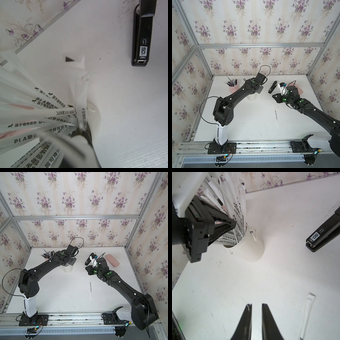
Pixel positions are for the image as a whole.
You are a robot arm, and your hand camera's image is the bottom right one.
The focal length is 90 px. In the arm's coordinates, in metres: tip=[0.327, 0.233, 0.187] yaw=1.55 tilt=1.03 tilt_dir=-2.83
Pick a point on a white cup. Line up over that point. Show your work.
White cup: pixel (250, 249)
Spot straight below the gripper: (289, 308)
Offset right in the picture ≈ -0.073 m
Offset up in the picture ≈ 0.141 m
Picture right, in the arm's axes = (cos(yaw), sin(yaw)) = (cos(1.55), sin(1.55)) = (0.021, 1.000)
Picture up, in the arm's axes = (-sin(yaw), cos(yaw)) = (-1.000, 0.021)
Move = offset right × picture right + offset up × picture up = -0.073 × (0.021, 1.000) + 0.141 × (-1.000, 0.021) = (-0.143, -0.070) m
Target = tip + move = (0.327, 0.233) + (-0.143, -0.070) = (0.184, 0.163) m
Length of the move = √((-0.143)² + (-0.070)²) = 0.159 m
Lined up to begin with (within 0.02 m)? 0.159 ≥ 0.02, so no
